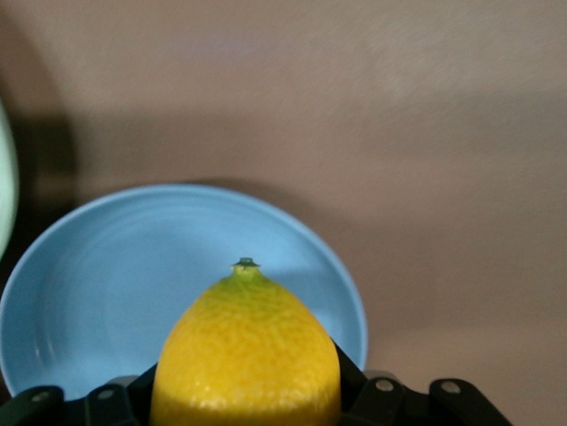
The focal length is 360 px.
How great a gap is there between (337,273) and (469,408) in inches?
3.73

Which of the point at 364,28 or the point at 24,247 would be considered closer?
the point at 364,28

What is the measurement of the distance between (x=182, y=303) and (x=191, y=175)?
0.074 m

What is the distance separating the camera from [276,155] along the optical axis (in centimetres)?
18.8

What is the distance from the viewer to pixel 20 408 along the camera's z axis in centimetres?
9.8

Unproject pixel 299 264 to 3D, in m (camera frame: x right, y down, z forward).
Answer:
(0.008, 0.028, 0.195)

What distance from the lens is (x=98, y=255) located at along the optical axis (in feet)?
0.610

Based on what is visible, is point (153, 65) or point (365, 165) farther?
point (365, 165)

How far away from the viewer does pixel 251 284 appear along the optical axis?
109mm

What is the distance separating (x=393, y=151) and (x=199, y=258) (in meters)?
0.120

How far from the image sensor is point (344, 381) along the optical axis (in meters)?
0.113

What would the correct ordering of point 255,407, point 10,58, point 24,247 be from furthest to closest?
point 24,247 → point 10,58 → point 255,407

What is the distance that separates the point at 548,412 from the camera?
257 mm

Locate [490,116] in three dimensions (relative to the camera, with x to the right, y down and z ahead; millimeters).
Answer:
(111, -52, 189)

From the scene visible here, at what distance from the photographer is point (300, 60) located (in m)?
0.175

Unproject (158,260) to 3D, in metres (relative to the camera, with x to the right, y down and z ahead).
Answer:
(-0.068, 0.026, 0.194)

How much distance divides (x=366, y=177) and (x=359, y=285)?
0.220 ft

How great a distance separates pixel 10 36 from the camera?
0.163 m

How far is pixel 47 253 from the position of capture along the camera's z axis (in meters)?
0.172

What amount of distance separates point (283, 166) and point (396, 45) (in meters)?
0.082

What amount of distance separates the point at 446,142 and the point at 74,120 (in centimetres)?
19.3

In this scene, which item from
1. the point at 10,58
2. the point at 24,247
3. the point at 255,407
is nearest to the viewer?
the point at 255,407

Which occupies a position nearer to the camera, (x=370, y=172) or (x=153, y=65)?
(x=153, y=65)
